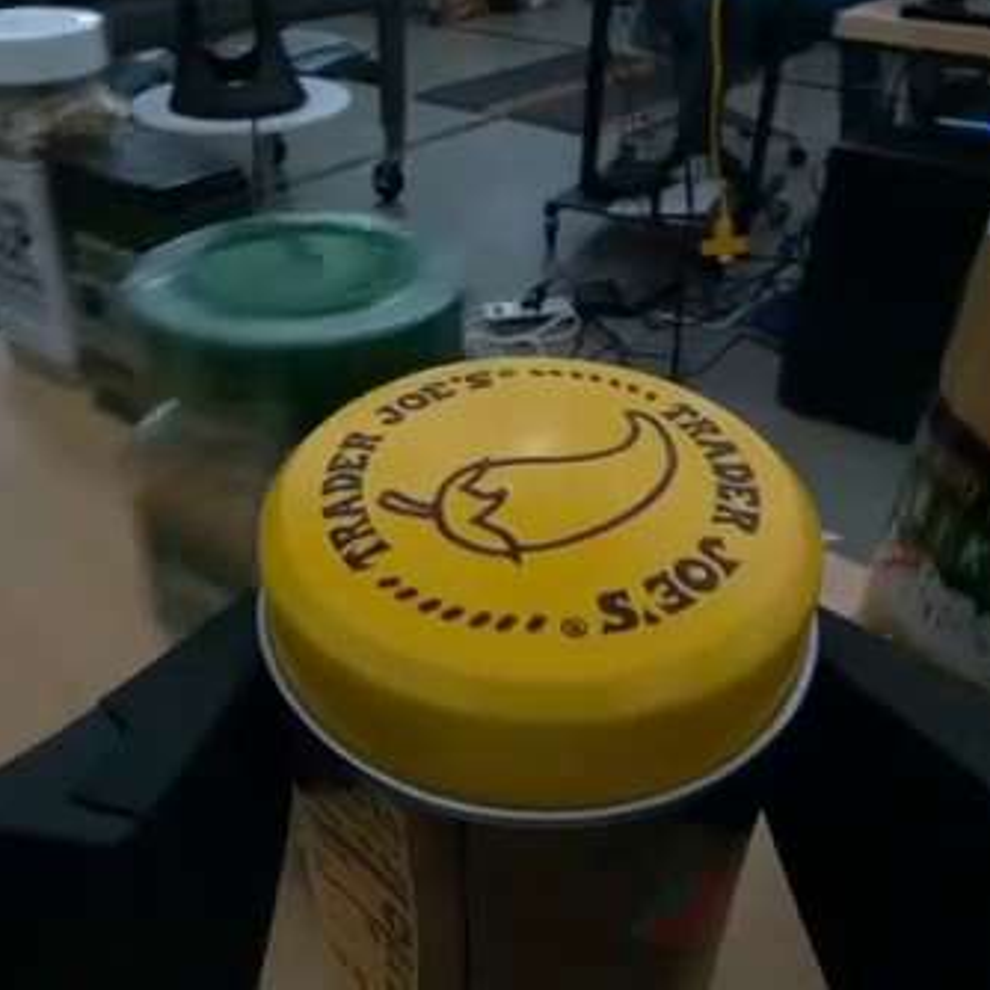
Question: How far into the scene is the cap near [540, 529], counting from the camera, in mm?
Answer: It's about 76 millimetres away.

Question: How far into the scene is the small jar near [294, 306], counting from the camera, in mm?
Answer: It's about 117 millimetres away.

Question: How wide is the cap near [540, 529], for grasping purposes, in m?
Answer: It measures about 0.043 metres.

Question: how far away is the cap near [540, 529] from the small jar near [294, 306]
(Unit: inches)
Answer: Straight line: 2.1 inches.

